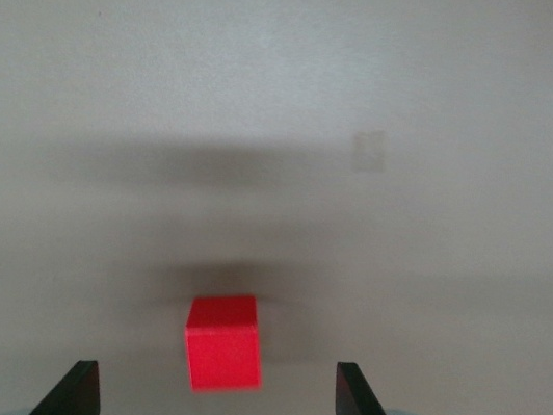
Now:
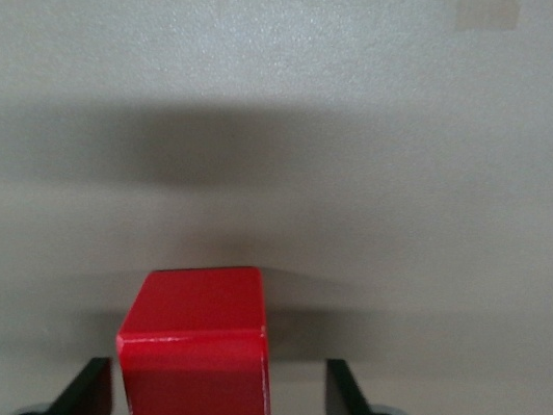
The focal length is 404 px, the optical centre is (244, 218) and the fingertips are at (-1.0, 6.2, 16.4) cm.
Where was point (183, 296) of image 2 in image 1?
[215, 308]
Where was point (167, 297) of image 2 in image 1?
[206, 309]
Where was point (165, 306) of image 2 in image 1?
[206, 314]
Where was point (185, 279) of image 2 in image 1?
[214, 298]
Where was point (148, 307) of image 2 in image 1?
[197, 314]
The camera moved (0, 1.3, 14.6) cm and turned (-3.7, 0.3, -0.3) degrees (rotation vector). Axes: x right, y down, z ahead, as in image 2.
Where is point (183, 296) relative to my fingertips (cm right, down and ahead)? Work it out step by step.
Match in image 1: (215, 308)
Lens distortion: small
Corrected for the turn = (215, 308) rotated by (3.7, -0.3, 0.3) degrees = (213, 281)
Parallax in x = 213 - 183 = 30 px
Pixels from centre = 213 - 244 = -31 px
Depth = (focal length * move right - pixels from centre * move ahead) / parallax = (404 * 0 - (-31) * 14.6) / 30 = (0 - (-452.6)) / 30 = 452.6 / 30 = 15.1 cm
Right of the camera = (x - centre x) * depth / focal length = (183 - 244) * 15.1 / 404 = -2.3 cm
Down from the camera = (y - centre y) * depth / focal length = (296 - 218) * 15.1 / 404 = 2.9 cm
Offset = (right, down, depth) - fingertips = (-2.3, 2.9, 15.1) - (-1.0, 6.2, 16.4) = (-1.3, -3.3, -1.3) cm
Between the fingers? no
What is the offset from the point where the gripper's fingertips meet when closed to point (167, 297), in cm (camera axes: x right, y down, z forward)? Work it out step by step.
Match in image 1: (206, 309)
Lens distortion: small
Corrected for the turn = (206, 309) rotated by (3.7, -0.3, 0.3) degrees = (204, 282)
Parallax in x = 204 - 167 = 37 px
Pixels from centre = 204 - 244 = -40 px
Depth = (focal length * move right - pixels from centre * move ahead) / parallax = (404 * 0 - (-40) * 14.6) / 37 = (0 - (-584)) / 37 = 584 / 37 = 15.8 cm
Right of the camera = (x - centre x) * depth / focal length = (167 - 244) * 15.8 / 404 = -3.0 cm
Down from the camera = (y - centre y) * depth / focal length = (297 - 218) * 15.8 / 404 = 3.1 cm
Offset = (right, down, depth) - fingertips = (-3.0, 3.1, 15.8) - (-1.0, 6.2, 16.4) = (-2.0, -3.1, -0.6) cm
Between the fingers? no
